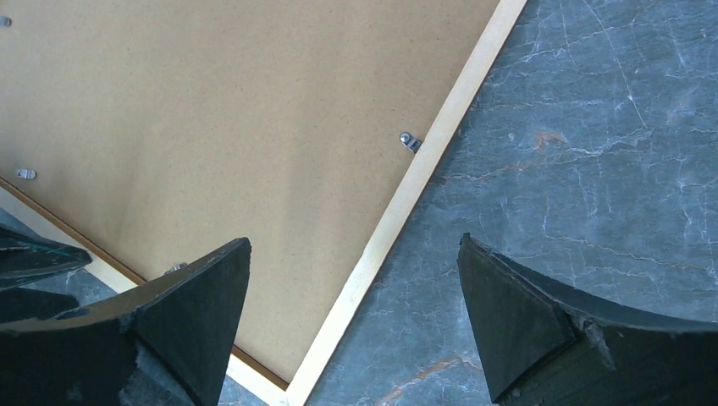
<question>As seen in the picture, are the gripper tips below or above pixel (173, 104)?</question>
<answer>below</answer>
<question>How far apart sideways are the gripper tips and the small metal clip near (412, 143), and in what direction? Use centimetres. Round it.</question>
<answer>right by 4 cm</answer>
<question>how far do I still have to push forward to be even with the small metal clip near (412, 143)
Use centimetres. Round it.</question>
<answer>11 cm</answer>
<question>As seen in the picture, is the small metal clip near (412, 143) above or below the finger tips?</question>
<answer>above</answer>
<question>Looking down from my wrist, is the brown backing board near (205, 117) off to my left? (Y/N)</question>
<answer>Y</answer>
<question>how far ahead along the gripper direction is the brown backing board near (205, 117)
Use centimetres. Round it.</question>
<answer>15 cm</answer>
